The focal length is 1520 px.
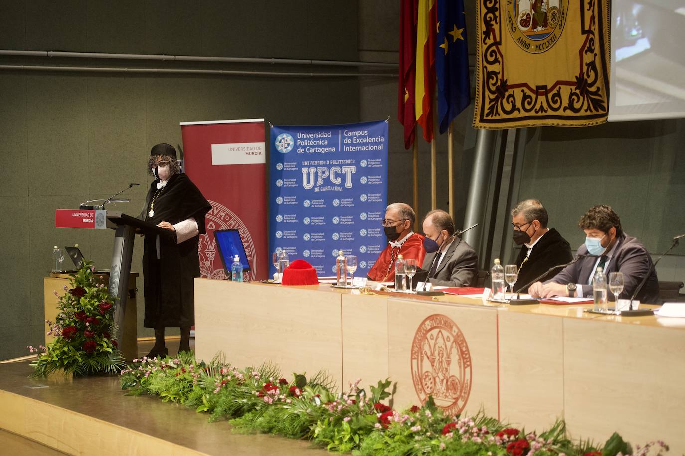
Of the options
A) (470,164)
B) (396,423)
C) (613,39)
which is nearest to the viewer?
(396,423)

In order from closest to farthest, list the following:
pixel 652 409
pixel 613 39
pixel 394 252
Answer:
pixel 652 409
pixel 394 252
pixel 613 39

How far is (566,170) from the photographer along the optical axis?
13.9m

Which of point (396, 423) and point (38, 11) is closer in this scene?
point (396, 423)

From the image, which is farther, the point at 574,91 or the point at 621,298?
the point at 574,91

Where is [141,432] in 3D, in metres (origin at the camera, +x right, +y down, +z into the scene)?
(-0.93, 0.95, 7.02)

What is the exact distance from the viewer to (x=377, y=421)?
611 centimetres

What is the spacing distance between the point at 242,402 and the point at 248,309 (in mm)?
948

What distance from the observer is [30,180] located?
13.9 m

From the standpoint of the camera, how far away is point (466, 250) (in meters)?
8.53

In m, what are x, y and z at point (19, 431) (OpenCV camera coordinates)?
(-1.85, 1.17, 8.68)

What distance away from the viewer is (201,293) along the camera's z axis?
891cm

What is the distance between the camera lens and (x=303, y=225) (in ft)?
43.2

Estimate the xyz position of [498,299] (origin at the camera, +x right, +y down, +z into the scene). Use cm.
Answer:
(65, 30, 628)

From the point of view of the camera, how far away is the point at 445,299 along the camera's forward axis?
6.46m

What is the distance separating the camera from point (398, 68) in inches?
634

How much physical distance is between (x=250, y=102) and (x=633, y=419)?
1070 centimetres

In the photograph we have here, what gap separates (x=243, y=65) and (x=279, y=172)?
2.21 metres

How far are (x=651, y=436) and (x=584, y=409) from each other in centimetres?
40

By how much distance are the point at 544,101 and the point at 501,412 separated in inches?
276

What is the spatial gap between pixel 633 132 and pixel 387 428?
750 centimetres

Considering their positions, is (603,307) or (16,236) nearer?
(603,307)

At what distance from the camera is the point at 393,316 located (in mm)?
6461
